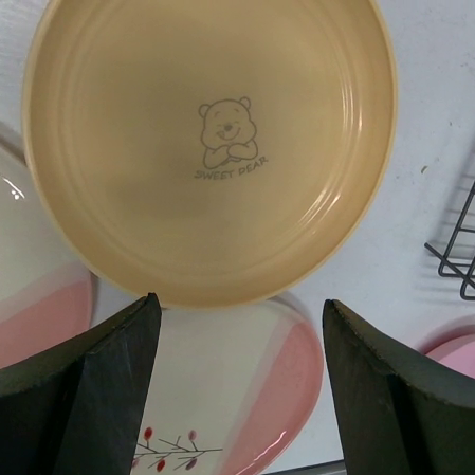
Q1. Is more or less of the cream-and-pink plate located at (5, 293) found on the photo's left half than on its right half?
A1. More.

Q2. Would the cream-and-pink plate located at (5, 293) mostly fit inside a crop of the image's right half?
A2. No.

